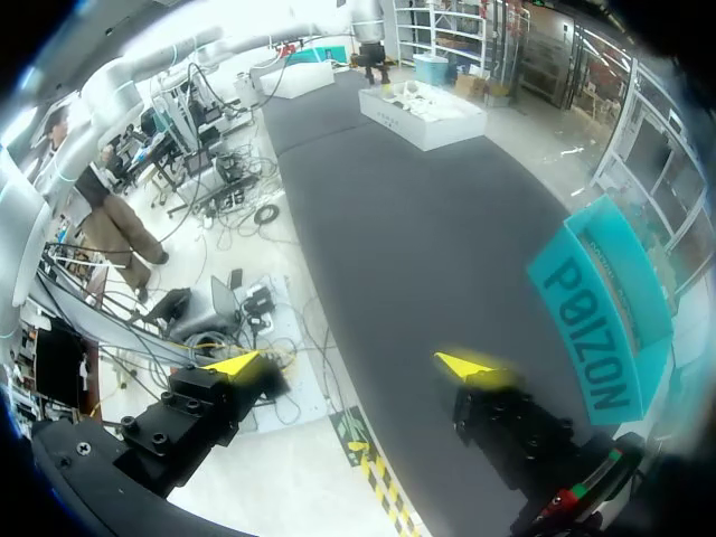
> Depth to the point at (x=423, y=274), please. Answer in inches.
16.6 inches
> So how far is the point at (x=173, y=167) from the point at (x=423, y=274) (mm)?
3703 millimeters
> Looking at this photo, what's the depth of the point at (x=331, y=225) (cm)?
50.7 centimeters
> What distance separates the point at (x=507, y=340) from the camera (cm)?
33.6 centimeters
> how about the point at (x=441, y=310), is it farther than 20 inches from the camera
no
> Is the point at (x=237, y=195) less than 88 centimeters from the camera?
no
